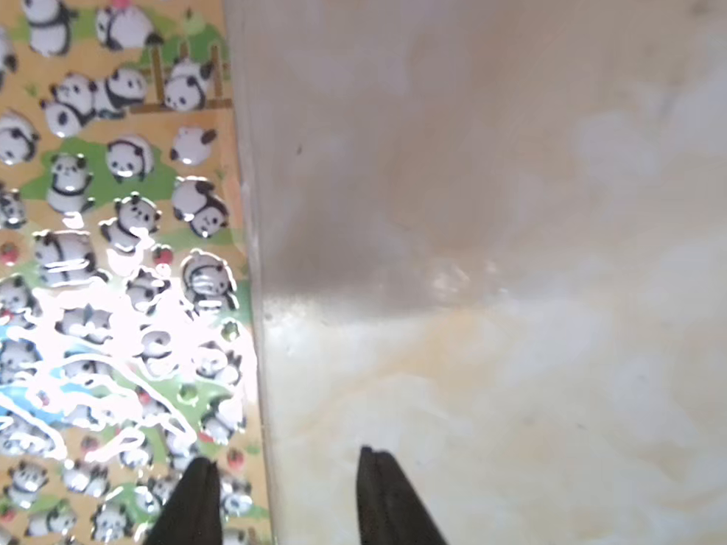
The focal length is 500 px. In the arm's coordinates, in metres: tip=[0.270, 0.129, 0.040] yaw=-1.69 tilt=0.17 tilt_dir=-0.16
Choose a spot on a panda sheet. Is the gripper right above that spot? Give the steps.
Panda sheet: at (58, 203)
Going straight down, the gripper lands at: (295, 376)
Gap right in the picture ≈ -0.054 m
Gap up in the picture ≈ 0.044 m
Picture right, in the arm's axes = (cos(yaw), sin(yaw)) = (cos(-1.69), sin(-1.69)) = (-0.119, -0.993)
Picture up, in the arm's axes = (-sin(yaw), cos(yaw)) = (0.993, -0.119)
Move = gap right × picture right + gap up × picture up = -0.054 × (-0.119, -0.993) + 0.044 × (0.993, -0.119) = (0.050, 0.048) m
Goal = tip + move = (0.270, 0.129) + (0.050, 0.048) = (0.320, 0.177) m
Length of the move = √(0.050² + 0.048²) = 0.069 m
Lined up (within 0.02 m)? 0.069 ≥ 0.02, so no
